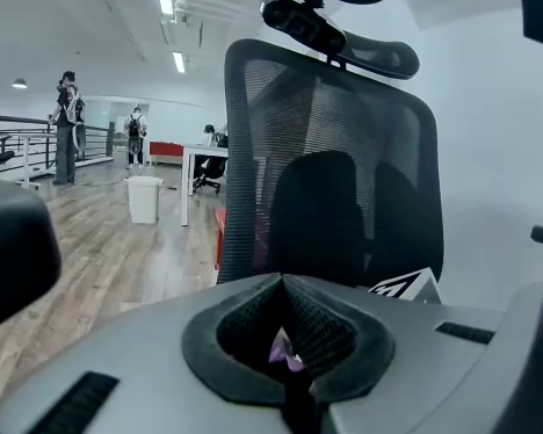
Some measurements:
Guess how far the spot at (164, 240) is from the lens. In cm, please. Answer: Roughly 141.3 centimeters.
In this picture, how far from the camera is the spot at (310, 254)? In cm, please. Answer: Roughly 25.9 centimeters.
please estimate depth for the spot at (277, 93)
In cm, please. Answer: Roughly 25.4 centimeters.
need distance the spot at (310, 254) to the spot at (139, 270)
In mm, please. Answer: Roughly 1240 millimeters.
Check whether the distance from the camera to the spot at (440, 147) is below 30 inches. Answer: Yes.
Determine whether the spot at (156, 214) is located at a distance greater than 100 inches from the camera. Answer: No.
